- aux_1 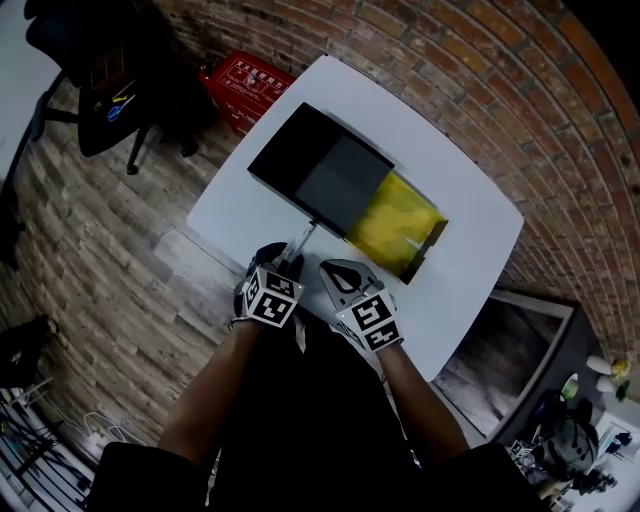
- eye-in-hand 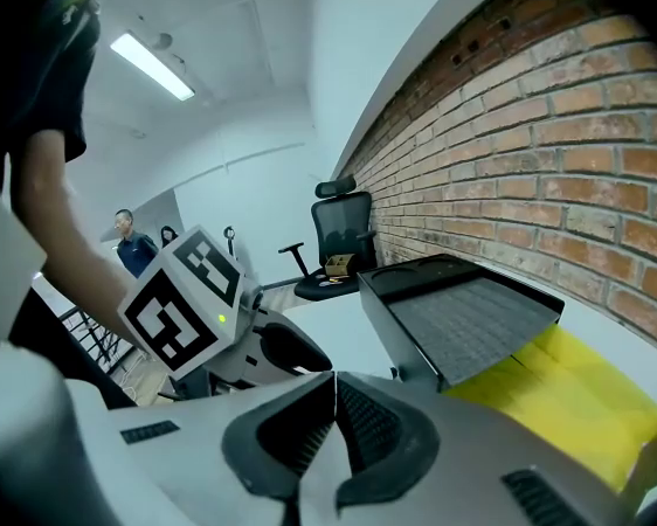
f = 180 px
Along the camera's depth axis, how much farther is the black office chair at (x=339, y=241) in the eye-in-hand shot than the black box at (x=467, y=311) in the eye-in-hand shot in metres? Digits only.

1.22

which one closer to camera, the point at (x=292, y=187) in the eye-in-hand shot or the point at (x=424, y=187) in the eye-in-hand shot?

point at (x=424, y=187) in the eye-in-hand shot

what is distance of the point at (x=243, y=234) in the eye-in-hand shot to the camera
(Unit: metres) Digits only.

2.48

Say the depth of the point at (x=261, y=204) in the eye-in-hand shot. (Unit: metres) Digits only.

2.44

